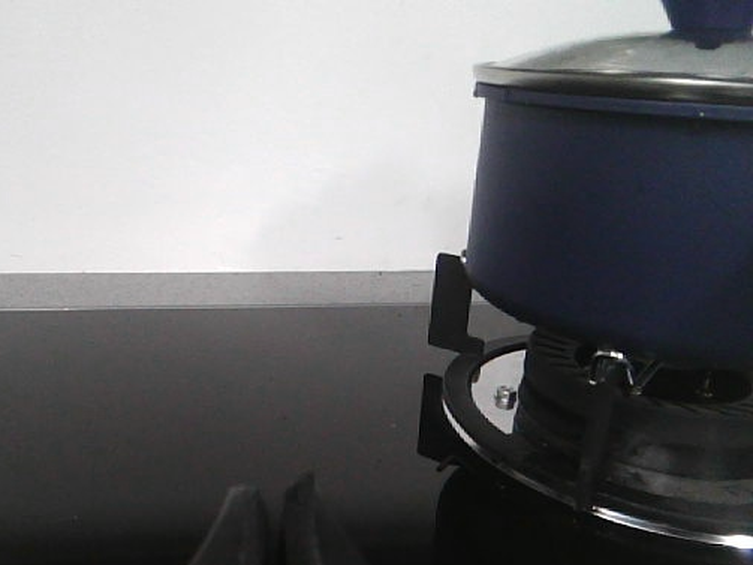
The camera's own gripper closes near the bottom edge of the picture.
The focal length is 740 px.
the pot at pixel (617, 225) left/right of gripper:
right
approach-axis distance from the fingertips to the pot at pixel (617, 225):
14 cm
